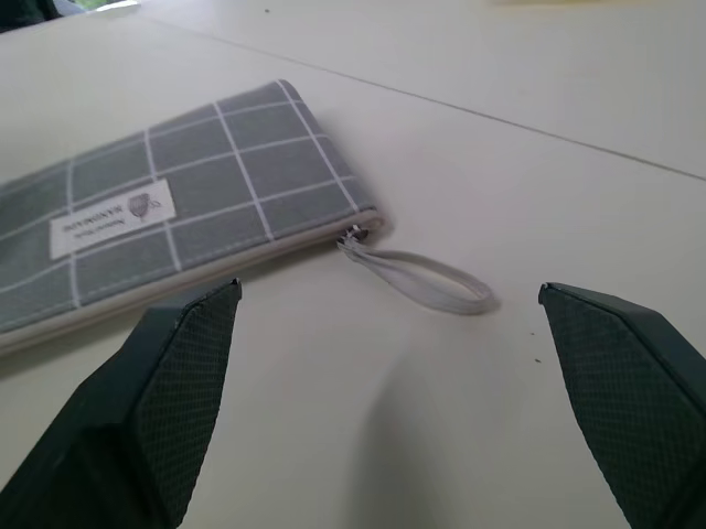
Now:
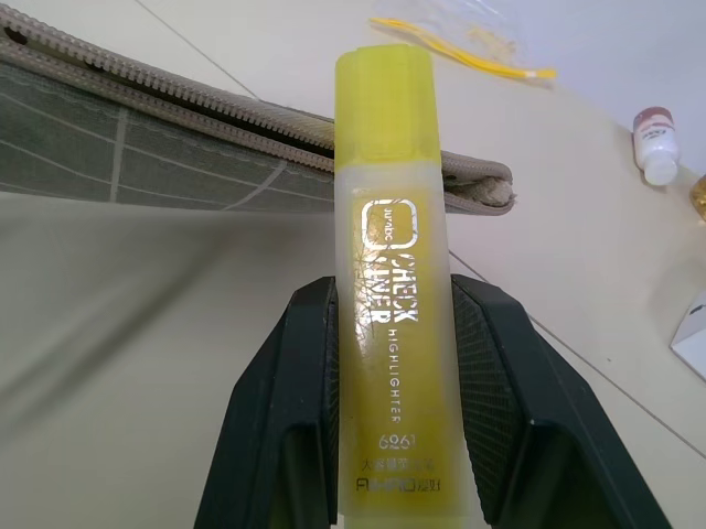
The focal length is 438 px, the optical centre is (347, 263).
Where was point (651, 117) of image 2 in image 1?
out of view
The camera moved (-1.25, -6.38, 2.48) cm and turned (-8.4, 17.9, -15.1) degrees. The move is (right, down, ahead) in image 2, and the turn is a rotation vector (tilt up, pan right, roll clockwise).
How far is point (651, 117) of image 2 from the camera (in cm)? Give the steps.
Match in image 1: out of view, so can't triangulate
Depth ≈ 47.6 cm
